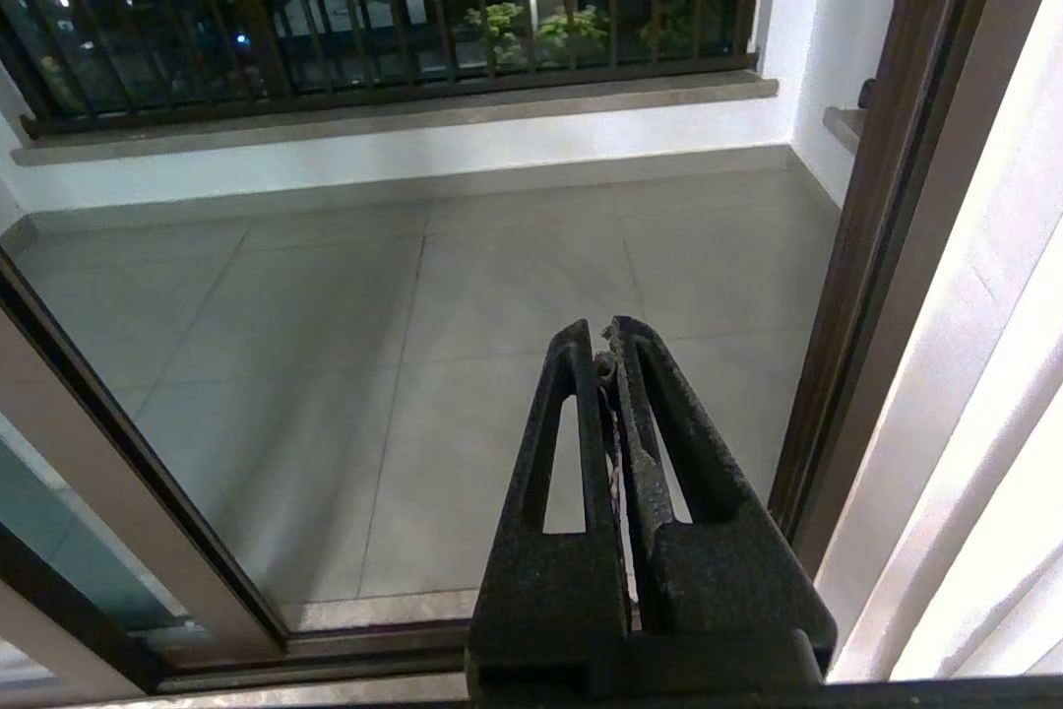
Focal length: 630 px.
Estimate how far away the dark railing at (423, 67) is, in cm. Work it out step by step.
Actual span ~ 231.1 cm
Edges: (5, 67), (744, 67)
Span in the image = 744 - 5 = 739 px
Distance = focal length * actual span / span in the image = 630 * 231.1 / 739 = 197.0 cm
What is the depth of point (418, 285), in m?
1.57
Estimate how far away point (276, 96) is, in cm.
207.6
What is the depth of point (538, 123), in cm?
192.2
